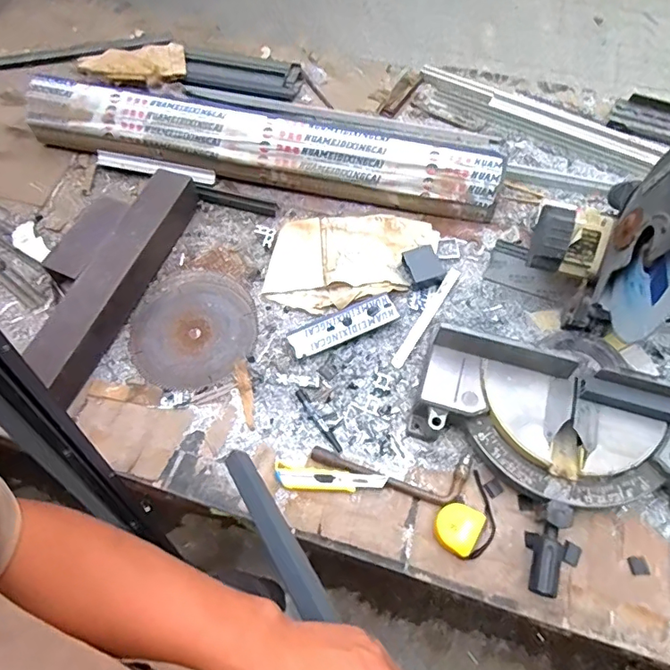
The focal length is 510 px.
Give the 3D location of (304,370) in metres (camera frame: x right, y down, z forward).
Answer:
(-0.057, 0.065, 0.941)

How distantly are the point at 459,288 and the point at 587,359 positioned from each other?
26.8cm

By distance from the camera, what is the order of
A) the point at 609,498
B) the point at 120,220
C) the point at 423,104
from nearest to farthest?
1. the point at 609,498
2. the point at 120,220
3. the point at 423,104

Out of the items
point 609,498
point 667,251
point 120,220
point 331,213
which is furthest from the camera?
point 331,213

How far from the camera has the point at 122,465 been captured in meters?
0.845

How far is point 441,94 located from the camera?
1256mm

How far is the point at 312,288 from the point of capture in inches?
40.38

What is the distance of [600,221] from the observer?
0.828 metres

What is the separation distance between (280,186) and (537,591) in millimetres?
894

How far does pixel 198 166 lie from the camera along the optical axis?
3.673 ft

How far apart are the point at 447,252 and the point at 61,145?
90.5cm

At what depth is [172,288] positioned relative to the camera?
1048 mm

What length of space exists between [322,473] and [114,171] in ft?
2.737

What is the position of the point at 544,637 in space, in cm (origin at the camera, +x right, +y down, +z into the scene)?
(54.7, 78.9, 132.7)

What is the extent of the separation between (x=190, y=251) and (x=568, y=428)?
2.637 ft

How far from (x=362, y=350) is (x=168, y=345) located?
373 mm

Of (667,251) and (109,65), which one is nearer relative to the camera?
(667,251)

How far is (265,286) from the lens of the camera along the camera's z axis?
1.039 metres

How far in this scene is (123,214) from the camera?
1019 mm

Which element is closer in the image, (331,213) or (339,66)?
(331,213)

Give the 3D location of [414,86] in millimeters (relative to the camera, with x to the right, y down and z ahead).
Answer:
(195, -615, 1256)

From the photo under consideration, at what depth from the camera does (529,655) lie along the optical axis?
1.313 m

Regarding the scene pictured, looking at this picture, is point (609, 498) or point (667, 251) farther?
point (609, 498)
